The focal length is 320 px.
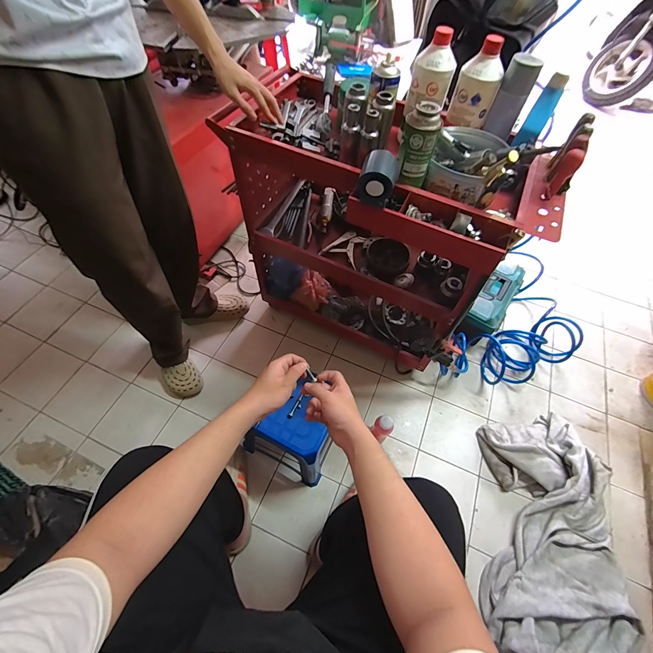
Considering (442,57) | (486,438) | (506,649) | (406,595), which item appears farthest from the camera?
(486,438)

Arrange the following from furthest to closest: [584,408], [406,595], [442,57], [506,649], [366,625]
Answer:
[584,408] → [506,649] → [442,57] → [366,625] → [406,595]

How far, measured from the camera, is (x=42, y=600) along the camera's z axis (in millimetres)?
271

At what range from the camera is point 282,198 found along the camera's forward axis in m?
1.079

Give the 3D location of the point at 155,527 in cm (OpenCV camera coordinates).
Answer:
(-21.3, 25.0, 39.7)

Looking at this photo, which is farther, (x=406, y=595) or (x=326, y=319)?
(x=326, y=319)

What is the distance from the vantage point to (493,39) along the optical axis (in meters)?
0.643

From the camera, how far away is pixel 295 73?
36.21 inches

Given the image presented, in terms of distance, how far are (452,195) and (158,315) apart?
2.687ft

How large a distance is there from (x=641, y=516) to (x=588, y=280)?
42.19 inches

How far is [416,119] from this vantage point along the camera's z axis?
0.574 m

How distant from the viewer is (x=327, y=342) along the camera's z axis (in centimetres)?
127.8

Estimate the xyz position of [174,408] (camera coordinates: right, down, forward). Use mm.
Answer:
(-530, 286, 1111)

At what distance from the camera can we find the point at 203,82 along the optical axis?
4.146 ft

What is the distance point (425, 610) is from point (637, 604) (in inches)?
42.92

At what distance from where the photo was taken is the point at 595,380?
1268 millimetres

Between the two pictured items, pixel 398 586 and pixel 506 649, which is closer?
pixel 398 586

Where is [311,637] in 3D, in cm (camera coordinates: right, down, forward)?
(-1.9, 38.4, 39.4)

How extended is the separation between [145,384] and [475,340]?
4.162ft

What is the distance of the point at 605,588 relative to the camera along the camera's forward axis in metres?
0.885

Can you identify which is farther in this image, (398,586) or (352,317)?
(352,317)

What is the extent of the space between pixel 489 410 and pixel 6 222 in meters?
2.401

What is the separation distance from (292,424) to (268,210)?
0.663 m
